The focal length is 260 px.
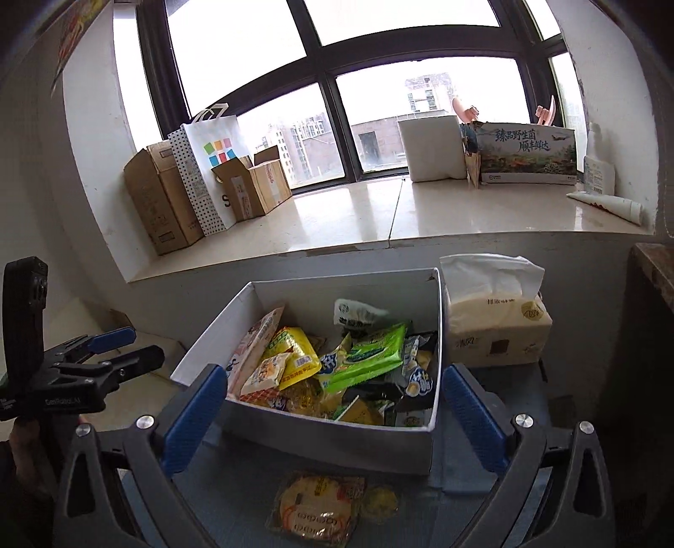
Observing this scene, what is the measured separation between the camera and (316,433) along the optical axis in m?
0.190

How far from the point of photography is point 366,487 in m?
0.209

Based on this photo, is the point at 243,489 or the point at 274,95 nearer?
the point at 243,489

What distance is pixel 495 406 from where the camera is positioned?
7.0cm

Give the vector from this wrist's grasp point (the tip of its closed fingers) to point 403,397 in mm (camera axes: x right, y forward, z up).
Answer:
(69, 103, -67)

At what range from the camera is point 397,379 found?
9.59 inches

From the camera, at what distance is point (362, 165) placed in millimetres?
859

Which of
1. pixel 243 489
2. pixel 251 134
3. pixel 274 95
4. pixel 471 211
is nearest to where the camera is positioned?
pixel 243 489

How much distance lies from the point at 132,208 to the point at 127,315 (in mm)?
494

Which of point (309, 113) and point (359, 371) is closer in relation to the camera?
point (359, 371)

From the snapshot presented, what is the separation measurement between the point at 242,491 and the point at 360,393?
0.639 feet

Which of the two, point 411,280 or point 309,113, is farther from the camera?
point 309,113

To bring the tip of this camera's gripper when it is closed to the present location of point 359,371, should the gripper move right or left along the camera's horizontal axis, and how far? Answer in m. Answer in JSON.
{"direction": "right", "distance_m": 0.025}

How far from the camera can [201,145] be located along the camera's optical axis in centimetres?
67.0

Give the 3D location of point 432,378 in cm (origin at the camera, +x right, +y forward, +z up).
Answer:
(10.6, 24.9, -9.2)

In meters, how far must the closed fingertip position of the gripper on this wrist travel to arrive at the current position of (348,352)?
0.186

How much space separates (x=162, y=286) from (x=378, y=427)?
0.729 m

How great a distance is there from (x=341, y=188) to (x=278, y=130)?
37.9cm

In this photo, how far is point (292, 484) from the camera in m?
0.218

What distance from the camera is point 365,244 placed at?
15.59 inches

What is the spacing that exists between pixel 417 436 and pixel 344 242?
32.3cm

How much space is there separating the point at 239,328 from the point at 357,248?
222 millimetres

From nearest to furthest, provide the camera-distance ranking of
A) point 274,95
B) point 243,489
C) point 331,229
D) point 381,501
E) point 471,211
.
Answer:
point 381,501 → point 243,489 → point 471,211 → point 331,229 → point 274,95

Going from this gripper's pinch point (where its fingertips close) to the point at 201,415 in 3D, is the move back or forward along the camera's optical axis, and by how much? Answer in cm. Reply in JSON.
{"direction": "back", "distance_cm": 4.8}

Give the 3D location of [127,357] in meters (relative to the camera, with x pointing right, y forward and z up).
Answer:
(-0.142, 0.135, -0.045)

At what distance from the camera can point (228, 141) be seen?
0.794 meters

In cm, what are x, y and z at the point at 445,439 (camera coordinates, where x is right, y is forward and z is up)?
(12.5, 23.1, -16.2)
